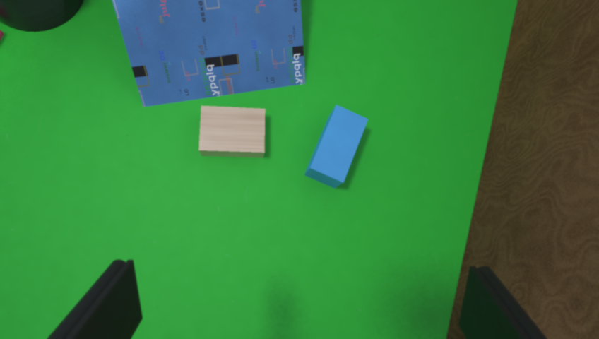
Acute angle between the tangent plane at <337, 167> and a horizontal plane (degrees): 0 degrees
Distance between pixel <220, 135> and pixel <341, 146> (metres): 0.094 m
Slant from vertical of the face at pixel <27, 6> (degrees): 0 degrees
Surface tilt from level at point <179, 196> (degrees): 0 degrees
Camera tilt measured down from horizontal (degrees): 76 degrees
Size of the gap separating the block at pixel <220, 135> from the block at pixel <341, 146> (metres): 0.036 m
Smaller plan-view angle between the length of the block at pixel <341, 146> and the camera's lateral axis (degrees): 67 degrees
